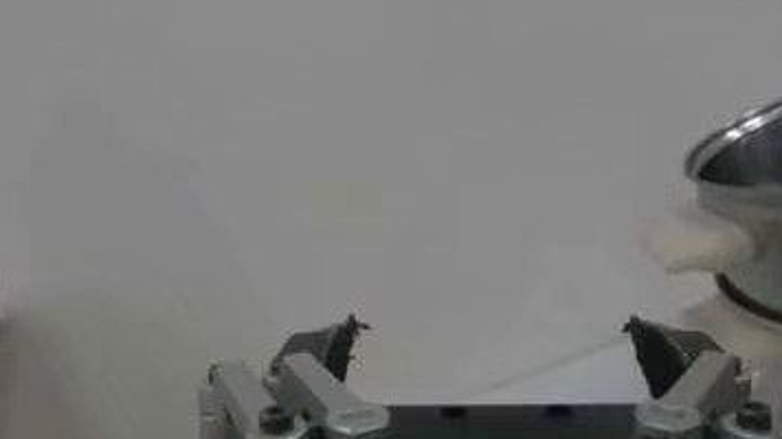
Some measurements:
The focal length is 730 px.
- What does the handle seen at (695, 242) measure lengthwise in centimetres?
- Approx. 6.1 cm
